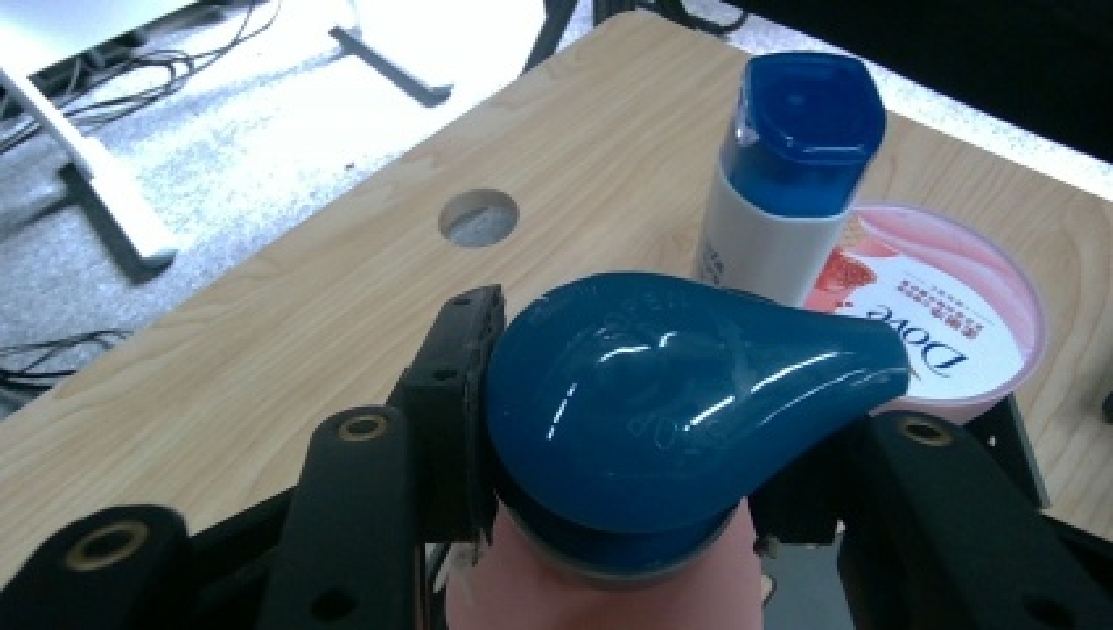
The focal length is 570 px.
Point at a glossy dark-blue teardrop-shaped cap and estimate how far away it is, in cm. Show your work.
Position in the image: (670, 384)
Edges: (594, 276), (751, 486)
Size in the image = sqrt((751 - 594)^2 + (486 - 276)^2) = 262 px
Actual size: about 3.6 cm
Depth = focal length * actual size / size in the image = 570 * 3.6 / 262 = 7.8 cm
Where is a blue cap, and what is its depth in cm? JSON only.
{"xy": [801, 145], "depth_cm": 12.8}
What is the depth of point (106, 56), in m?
1.568
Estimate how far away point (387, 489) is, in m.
0.062
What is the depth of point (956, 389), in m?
0.195
